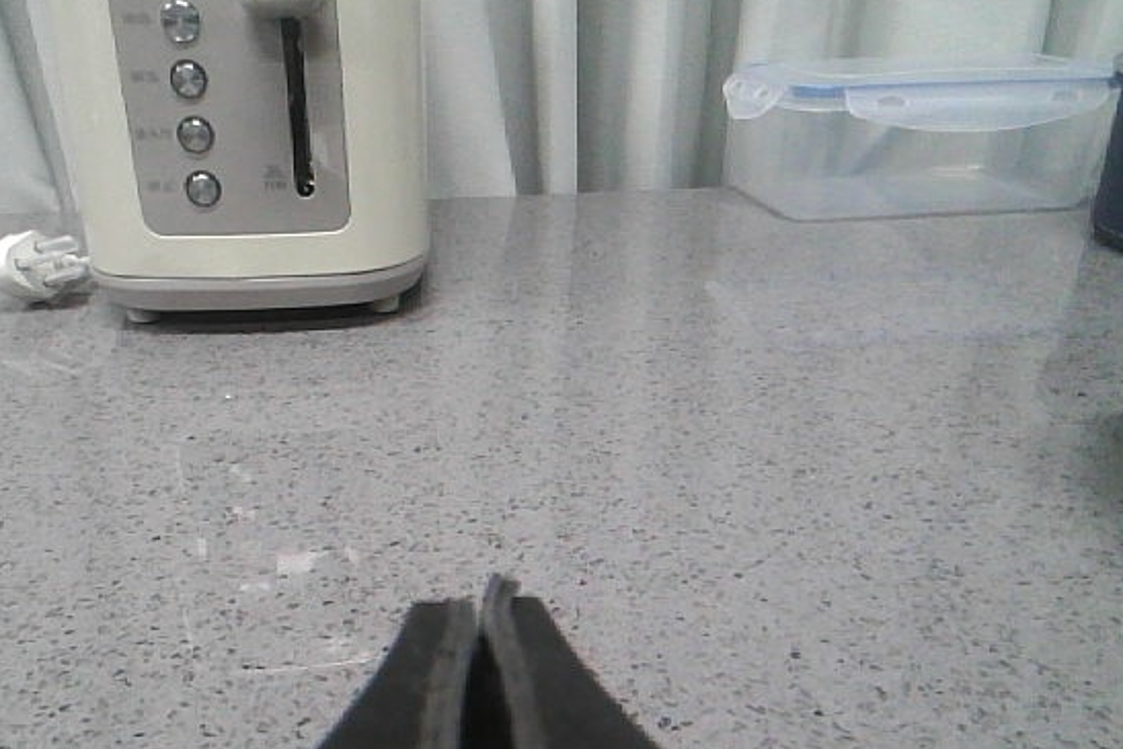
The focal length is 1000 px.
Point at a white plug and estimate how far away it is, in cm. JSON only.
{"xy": [31, 263], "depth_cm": 45.4}
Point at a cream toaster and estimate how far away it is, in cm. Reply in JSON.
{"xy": [247, 128], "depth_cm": 39.1}
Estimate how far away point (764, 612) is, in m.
0.249
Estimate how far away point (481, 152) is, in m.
0.661
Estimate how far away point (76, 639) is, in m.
0.244
